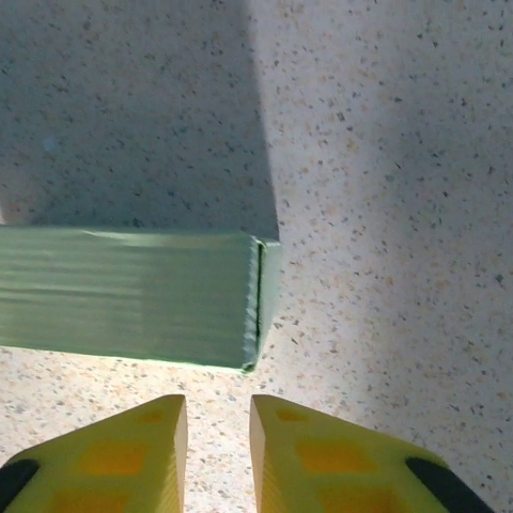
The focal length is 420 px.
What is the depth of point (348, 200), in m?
0.216
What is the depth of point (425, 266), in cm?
21.0
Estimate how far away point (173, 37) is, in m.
0.230
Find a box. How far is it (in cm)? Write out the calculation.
Position in the image: (60, 295)
Edge pixels: (63, 351), (76, 227)
Span in the image = sqrt((76 - 63)**2 + (351 - 227)**2) = 125 px
Actual span ~ 3.9 cm
Depth = focal length * actual span / span in the image = 420 * 3.9 / 125 = 13.1 cm
